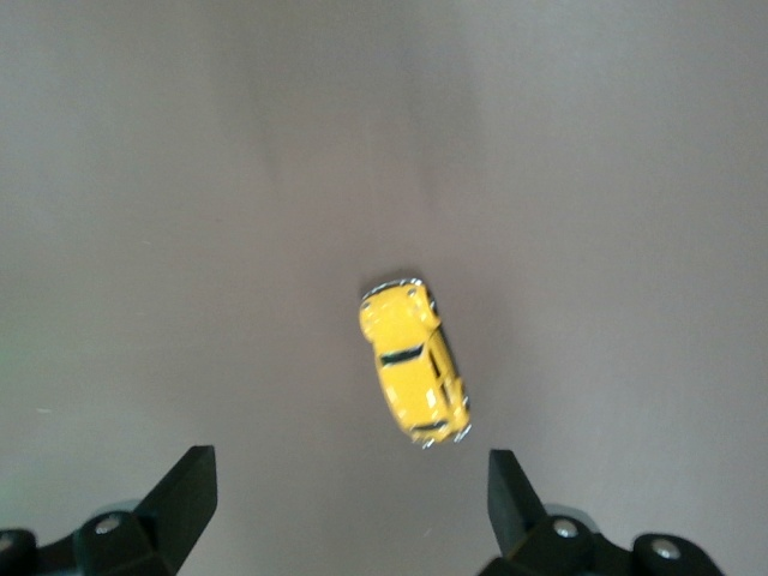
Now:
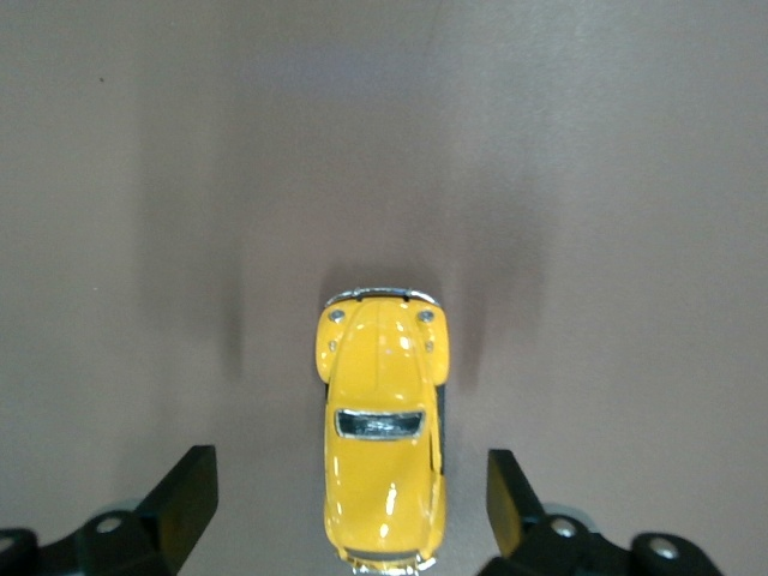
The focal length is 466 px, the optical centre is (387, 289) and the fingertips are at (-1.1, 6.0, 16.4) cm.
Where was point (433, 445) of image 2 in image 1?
[436, 360]
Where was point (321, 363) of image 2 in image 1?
[366, 333]
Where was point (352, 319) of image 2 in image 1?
[375, 305]
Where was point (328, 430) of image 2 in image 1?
[378, 366]
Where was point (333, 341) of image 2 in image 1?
[369, 319]
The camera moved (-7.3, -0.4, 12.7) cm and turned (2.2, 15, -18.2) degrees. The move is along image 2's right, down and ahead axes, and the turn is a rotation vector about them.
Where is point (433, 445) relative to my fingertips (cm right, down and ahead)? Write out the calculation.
In image 1: (436, 360)
Lens distortion: small
Without the rotation = (436, 360) rotated by (-2.2, -15, 18.2) degrees = (287, 372)
Parallax in x = 287 - 433 = -146 px
Pixels from centre = 287 - 387 = -100 px
Depth = (focal length * move right - pixels from centre * move ahead) / parallax = (466 * (-7.3) - (-100) * 12.7) / (-146) = (-3401.8 - (-1270)) / (-146) = -2131.8 / (-146) = 14.6 cm
Right of the camera = (x - centre x) * depth / focal length = (433 - 387) * 14.6 / 466 = 1.4 cm
Down from the camera = (y - centre y) * depth / focal length = (445 - 289) * 14.6 / 466 = 4.9 cm
From the fingertips = (right, down, depth) - fingertips = (1.4, 4.9, 14.6) - (-1.1, 6.0, 16.4) = (2.5, -1.1, -1.8) cm
Between the fingers? maybe
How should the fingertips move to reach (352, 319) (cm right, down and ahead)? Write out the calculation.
In image 1: (375, 305)
Lens distortion: small
Without the rotation = (375, 305) rotated by (-2.2, -15, 18.2) degrees = (244, 299)
Parallax in x = 244 - 352 = -108 px
Pixels from centre = 244 - 387 = -143 px
Depth = (focal length * move right - pixels from centre * move ahead) / parallax = (466 * (-7.3) - (-143) * 12.7) / (-108) = (-3401.8 - (-1816.1)) / (-108) = -1585.7 / (-108) = 14.7 cm
Right of the camera = (x - centre x) * depth / focal length = (352 - 387) * 14.7 / 466 = -1.1 cm
Down from the camera = (y - centre y) * depth / focal length = (319 - 289) * 14.7 / 466 = 0.9 cm
From the fingertips = (right, down, depth) - fingertips = (-1.1, 0.9, 14.7) - (-1.1, 6.0, 16.4) = (0.0, -5.1, -1.7) cm
Between the fingers? no
